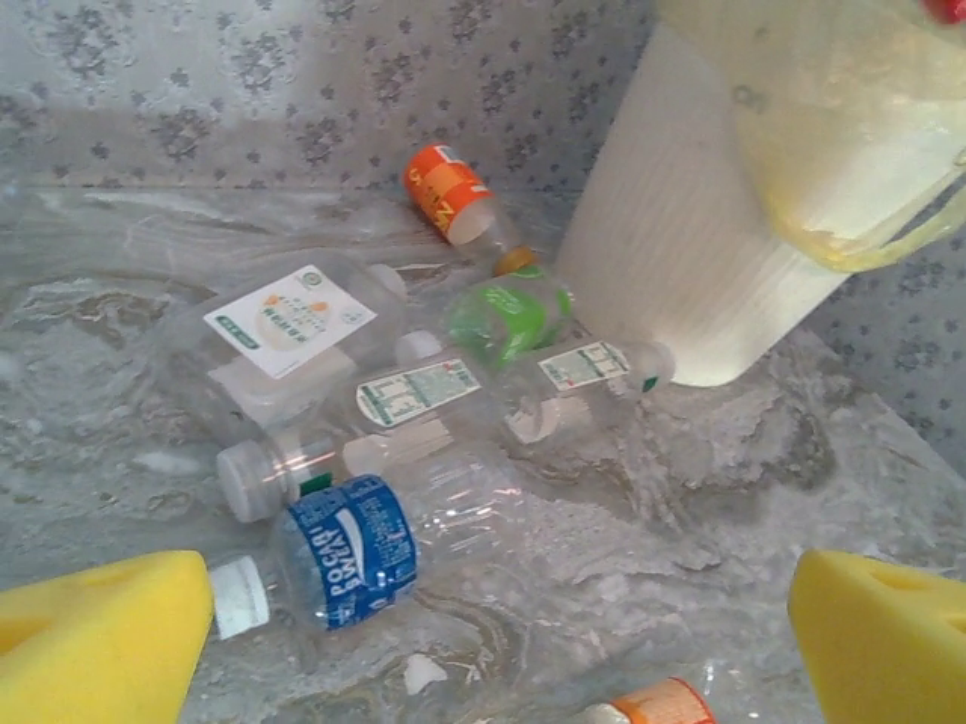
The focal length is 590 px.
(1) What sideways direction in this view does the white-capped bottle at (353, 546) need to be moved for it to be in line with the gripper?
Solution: Right.
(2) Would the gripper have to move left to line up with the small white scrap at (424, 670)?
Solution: Yes.
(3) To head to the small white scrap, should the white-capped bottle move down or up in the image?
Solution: Down.
